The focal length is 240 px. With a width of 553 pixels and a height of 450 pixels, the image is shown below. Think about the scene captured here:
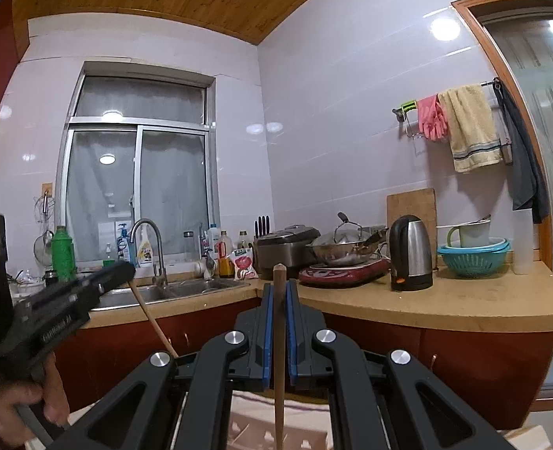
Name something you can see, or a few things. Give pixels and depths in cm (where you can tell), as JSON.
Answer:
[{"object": "striped cloth", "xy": [309, 405], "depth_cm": 45.6}, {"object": "sink", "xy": [183, 291]}, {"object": "darker brown chopstick", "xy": [278, 357]}, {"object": "green bottle", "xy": [62, 254]}]

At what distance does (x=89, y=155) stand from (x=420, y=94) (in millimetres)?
1972

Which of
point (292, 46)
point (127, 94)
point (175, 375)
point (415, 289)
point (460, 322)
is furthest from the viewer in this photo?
point (292, 46)

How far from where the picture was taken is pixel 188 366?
6.4cm

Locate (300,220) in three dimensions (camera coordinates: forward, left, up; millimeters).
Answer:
(1607, -160, 29)

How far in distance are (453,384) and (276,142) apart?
1807 mm

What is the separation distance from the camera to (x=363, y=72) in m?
1.118

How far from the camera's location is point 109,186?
1290mm

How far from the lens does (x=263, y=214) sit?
178.9 centimetres

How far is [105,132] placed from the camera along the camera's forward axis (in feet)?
4.159

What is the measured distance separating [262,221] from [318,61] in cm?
117.1

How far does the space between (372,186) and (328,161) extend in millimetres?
343

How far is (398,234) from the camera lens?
649 mm

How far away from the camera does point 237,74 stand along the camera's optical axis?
1787 millimetres

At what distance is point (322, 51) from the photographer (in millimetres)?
1333

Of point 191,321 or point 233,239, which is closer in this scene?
point 191,321

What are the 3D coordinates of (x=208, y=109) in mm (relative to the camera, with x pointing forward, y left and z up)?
(1722, 543, 922)

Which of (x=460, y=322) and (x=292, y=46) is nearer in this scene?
(x=460, y=322)
